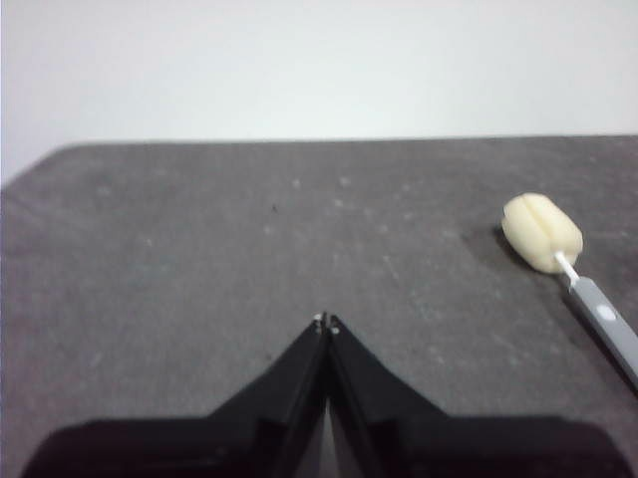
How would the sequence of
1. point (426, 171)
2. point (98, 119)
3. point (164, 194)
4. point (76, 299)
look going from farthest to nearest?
point (98, 119)
point (426, 171)
point (164, 194)
point (76, 299)

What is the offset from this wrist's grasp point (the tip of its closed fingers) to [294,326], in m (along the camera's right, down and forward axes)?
(-0.024, 0.038, 0.207)

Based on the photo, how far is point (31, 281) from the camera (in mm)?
387

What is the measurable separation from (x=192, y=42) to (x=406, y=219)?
42.9 centimetres

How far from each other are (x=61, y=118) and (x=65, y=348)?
528 millimetres

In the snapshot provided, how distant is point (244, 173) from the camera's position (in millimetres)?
621

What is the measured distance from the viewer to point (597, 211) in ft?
1.741

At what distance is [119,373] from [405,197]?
1.232ft

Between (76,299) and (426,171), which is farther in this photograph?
(426,171)

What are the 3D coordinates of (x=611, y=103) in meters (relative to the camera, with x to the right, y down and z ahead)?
(0.483, -0.233, 0.771)

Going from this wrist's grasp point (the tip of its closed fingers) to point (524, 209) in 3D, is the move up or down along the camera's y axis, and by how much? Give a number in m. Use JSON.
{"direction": "up", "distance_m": 0.055}

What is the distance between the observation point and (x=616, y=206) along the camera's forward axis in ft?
1.781

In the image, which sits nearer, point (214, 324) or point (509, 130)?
point (214, 324)

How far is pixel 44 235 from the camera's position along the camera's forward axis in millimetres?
457

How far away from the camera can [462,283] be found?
394 millimetres

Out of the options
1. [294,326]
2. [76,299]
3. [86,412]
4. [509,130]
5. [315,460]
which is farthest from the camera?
[509,130]

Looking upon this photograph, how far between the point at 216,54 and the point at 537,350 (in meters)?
0.598

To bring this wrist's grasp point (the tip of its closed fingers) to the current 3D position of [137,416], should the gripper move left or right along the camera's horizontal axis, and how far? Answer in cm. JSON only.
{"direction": "left", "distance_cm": 11.1}

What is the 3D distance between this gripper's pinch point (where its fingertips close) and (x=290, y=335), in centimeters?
20.4

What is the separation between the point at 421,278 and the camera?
1.310 ft

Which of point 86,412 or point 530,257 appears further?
point 530,257

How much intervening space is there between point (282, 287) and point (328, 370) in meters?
0.272

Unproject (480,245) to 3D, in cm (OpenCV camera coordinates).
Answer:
(15.5, 0.6, 45.5)

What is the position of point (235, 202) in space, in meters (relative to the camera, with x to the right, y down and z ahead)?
(-0.108, -0.044, 0.536)

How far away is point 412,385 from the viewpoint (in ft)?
0.950

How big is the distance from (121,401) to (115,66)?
22.58 inches

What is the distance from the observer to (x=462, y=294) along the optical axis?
0.380 meters
